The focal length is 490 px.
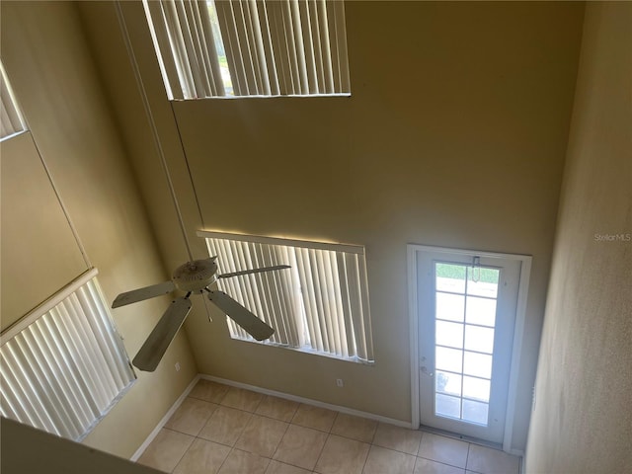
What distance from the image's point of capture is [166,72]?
13.5 feet

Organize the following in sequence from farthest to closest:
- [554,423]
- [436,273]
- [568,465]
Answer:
[436,273], [554,423], [568,465]

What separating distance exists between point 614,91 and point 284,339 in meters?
4.01

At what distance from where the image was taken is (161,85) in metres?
4.17

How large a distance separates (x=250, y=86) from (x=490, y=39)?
180cm

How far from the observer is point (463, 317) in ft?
14.4

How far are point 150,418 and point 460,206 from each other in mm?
3971

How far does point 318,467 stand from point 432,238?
2.66 meters

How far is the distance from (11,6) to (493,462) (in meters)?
5.62

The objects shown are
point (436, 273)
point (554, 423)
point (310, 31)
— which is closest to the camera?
point (554, 423)

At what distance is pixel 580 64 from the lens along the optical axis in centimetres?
293

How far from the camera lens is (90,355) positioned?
4.49m

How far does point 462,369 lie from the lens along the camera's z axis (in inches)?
184

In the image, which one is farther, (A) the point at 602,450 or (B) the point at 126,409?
(B) the point at 126,409

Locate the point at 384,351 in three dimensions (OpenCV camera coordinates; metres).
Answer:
(0.67, 1.11, 4.80)

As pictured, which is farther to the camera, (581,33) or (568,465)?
(581,33)

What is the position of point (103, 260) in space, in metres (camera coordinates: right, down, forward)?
(-1.96, 0.21, 4.52)

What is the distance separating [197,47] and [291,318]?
2676 millimetres

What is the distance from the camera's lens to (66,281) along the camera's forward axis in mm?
4168

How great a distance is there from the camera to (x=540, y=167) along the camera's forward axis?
11.1 ft

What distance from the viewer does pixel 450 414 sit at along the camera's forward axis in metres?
5.00

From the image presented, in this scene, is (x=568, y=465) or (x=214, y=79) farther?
(x=214, y=79)

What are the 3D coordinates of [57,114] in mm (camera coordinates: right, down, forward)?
(-2091, -996, 3979)
